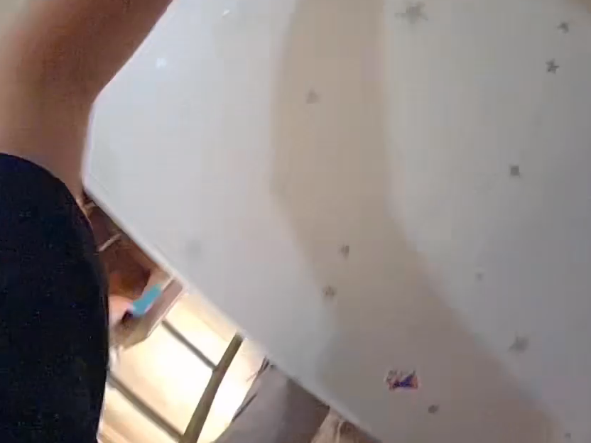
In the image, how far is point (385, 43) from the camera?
1.145 ft

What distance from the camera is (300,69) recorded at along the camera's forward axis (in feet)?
1.196

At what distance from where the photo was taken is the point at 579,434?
0.409 meters

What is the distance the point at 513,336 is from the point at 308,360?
8.39 inches

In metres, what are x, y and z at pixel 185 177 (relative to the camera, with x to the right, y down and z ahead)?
(-0.104, -0.041, 0.403)

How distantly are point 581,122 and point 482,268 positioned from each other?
0.172 metres

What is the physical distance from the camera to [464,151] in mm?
360

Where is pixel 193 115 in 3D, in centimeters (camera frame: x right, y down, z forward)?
(-9.5, -9.7, 39.0)

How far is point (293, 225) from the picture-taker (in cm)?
39.8

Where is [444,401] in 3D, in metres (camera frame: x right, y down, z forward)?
(0.156, 0.194, 0.421)

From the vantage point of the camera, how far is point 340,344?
41.9 cm

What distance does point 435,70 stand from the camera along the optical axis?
0.349m

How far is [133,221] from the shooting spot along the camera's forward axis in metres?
0.421

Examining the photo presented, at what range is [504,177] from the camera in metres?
0.361
